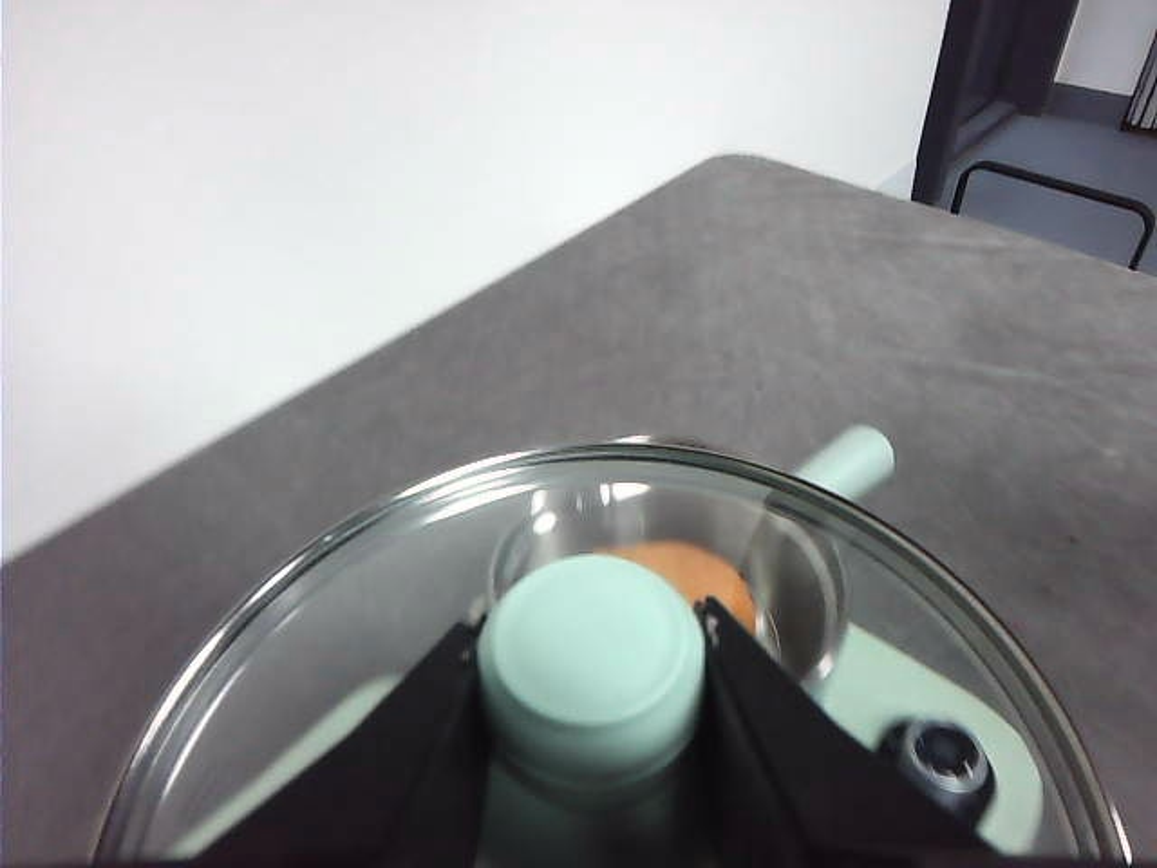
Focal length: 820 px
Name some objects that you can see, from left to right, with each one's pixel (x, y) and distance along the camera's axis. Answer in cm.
orange bread: [696, 572], 16.9 cm
metal pot: [794, 577], 16.6 cm
light green tray: [872, 684], 15.0 cm

